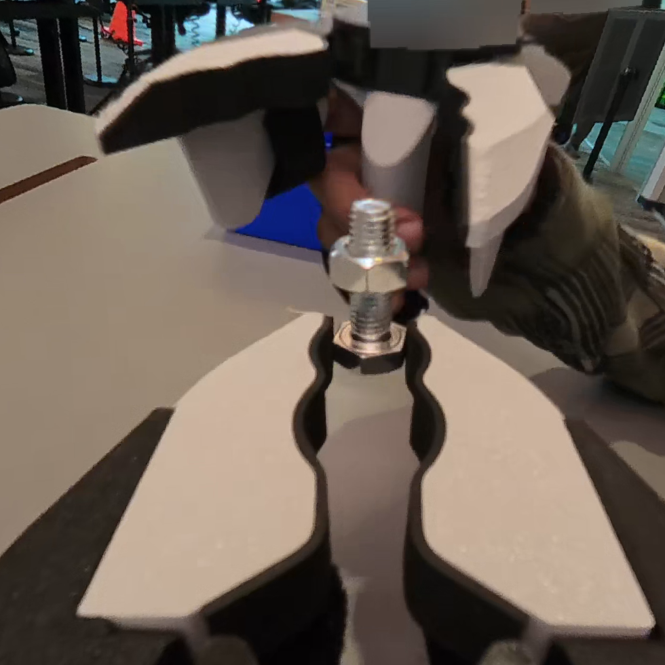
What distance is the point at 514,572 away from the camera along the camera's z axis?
65mm

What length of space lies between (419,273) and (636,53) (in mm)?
1772

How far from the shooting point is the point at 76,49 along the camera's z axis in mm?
3122

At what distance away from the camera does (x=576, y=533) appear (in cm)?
7.0

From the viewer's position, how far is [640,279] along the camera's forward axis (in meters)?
0.334

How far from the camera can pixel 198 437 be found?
89 mm

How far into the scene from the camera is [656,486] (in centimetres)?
32.1

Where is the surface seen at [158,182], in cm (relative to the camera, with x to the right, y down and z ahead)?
(-18.4, -15.9, 62.4)

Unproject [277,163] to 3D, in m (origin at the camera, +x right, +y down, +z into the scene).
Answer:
(-0.019, -0.062, 0.210)

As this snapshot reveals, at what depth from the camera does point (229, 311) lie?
41.8cm

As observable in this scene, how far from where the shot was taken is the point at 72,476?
269 millimetres

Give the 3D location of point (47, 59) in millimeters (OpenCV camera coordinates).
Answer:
(-1409, -1360, 2975)

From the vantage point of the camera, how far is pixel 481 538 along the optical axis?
0.230 feet
